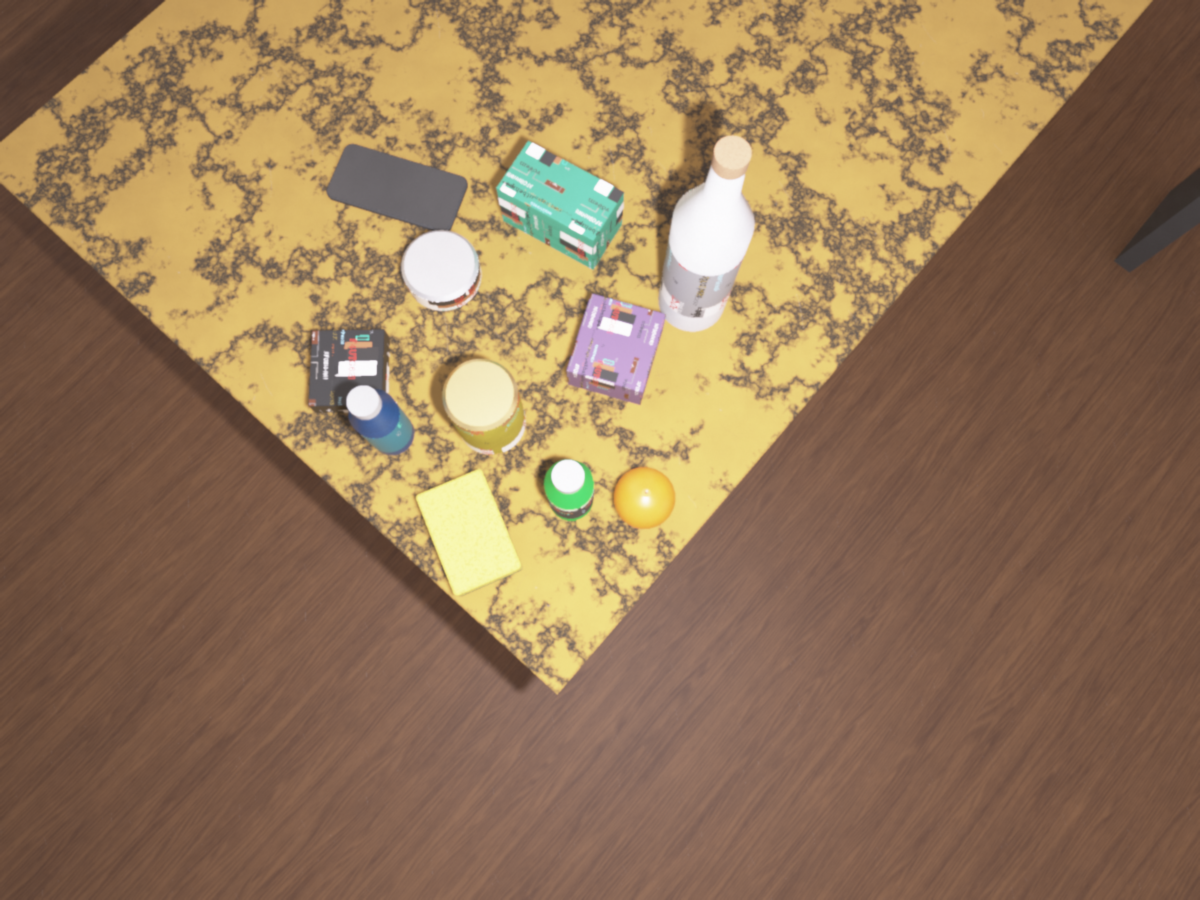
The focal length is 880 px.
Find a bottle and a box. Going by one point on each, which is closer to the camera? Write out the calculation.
Bottle: at (569, 489), depth: about 82.1 cm
Box: at (346, 366), depth: about 94.6 cm
Compare the depths: 82.1 < 94.6
Closer to the camera: bottle
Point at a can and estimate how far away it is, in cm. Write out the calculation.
Position in the image: (441, 270)
Edges: (424, 234), (460, 306)
Size in pixels = sqrt((460 - 424)^2 + (306 - 234)^2) = 80 px
Real size: about 9.1 cm
Distance from the camera = focal length * real size / size in pixels = 880 * 9.1 / 80 = 100.1 cm
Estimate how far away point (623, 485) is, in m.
0.90
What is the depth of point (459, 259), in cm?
96.8
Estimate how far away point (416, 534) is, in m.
0.93
